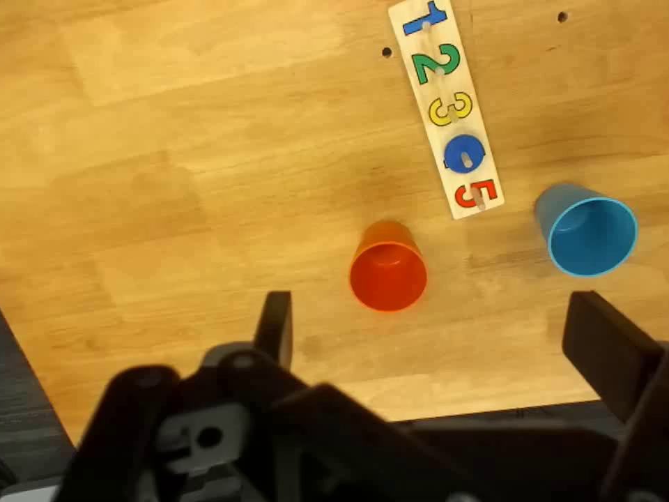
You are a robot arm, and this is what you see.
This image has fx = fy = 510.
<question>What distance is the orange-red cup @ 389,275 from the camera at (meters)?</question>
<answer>Depth: 0.565 meters.</answer>
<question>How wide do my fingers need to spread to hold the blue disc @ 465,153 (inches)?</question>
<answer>Around 1.6 inches, I'd say.</answer>
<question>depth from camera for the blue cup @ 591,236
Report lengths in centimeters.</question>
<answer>51.0 centimeters, roughly.</answer>
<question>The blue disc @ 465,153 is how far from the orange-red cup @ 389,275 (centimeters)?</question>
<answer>It's about 15.3 centimeters.</answer>
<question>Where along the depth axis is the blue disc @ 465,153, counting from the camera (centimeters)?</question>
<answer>Around 50.9 centimeters.</answer>
